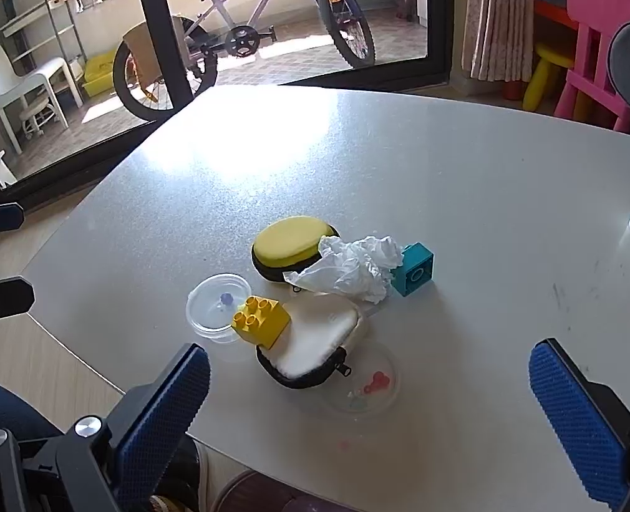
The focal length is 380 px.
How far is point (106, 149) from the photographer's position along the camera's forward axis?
1.394 metres

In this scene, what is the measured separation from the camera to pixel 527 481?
19.2 cm

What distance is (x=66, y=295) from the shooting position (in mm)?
386

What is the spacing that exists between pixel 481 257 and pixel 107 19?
3.181m

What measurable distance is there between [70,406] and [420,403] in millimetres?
936

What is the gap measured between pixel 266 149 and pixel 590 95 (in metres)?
1.019

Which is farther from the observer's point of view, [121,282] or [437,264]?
[121,282]

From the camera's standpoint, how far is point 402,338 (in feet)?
0.942

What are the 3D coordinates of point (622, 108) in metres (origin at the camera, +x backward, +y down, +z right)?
(-0.761, -0.415, 0.852)

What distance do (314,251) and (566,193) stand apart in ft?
0.942

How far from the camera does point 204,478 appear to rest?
24.96 inches

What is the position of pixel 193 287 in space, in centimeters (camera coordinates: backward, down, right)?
(-36.1, 3.1, -11.9)

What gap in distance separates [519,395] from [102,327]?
1.252ft

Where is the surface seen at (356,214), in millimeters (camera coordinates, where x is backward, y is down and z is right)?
(-388, -43, 42)

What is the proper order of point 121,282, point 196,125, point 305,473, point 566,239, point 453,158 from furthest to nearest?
point 196,125, point 453,158, point 121,282, point 566,239, point 305,473

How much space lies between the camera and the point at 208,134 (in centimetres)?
56.9

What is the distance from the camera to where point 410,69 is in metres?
1.464

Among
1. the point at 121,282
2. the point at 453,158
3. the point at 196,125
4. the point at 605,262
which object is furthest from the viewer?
the point at 196,125

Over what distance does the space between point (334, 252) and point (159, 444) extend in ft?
0.713

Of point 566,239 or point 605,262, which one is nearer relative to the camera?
point 605,262

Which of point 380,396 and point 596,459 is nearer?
point 596,459

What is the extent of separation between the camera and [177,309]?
0.346 metres

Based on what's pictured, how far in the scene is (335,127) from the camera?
0.516 meters
